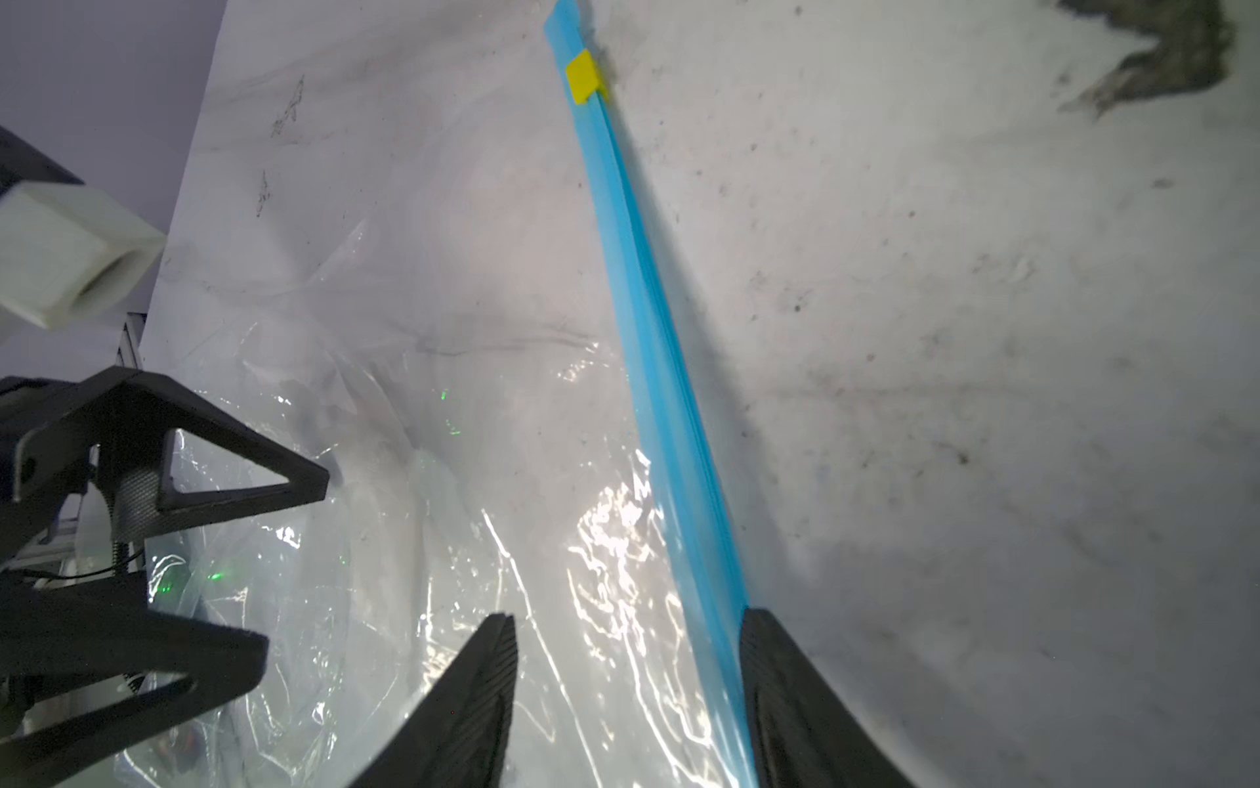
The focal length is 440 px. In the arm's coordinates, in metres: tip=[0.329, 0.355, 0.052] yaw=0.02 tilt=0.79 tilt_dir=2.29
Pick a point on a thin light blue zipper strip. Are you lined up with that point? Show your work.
Thin light blue zipper strip: pixel (655, 342)
Going straight down, the gripper lands at: (679, 588)
Offset right in the image ~ -0.004 m
Offset up in the image ~ 0.063 m
Image right, in the arm's axes = (cos(yaw), sin(yaw)) = (cos(0.02), sin(0.02)) = (1.000, 0.020)
Image up, in the arm's axes = (-sin(yaw), cos(yaw)) = (-0.020, 1.000)
Move = offset right * image right + offset up * image up = -0.004 * (1.000, 0.020) + 0.063 * (-0.020, 1.000) = (-0.005, 0.063) m
New position = tip + move = (0.329, 0.355) + (-0.005, 0.063) = (0.324, 0.418) m
Length of the move = sqrt((-0.005)**2 + 0.063**2) = 0.063 m
Lined up (within 0.02 m)? 0.063 >= 0.02, so no
